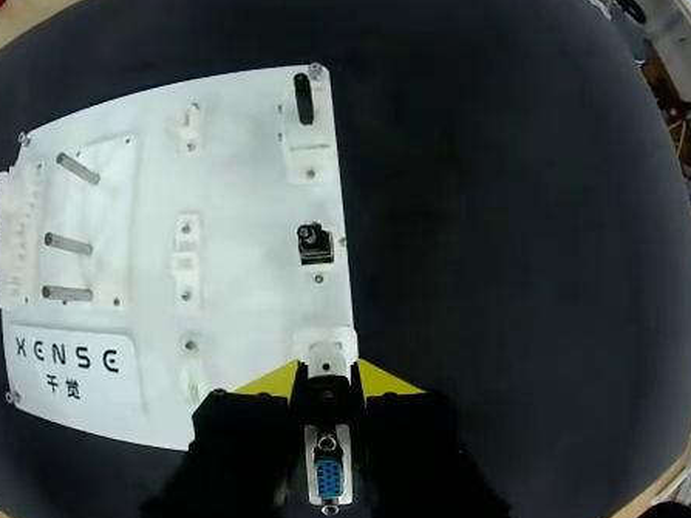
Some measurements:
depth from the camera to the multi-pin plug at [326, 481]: 8.7 cm
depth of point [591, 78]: 23.4 cm
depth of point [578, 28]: 24.8 cm
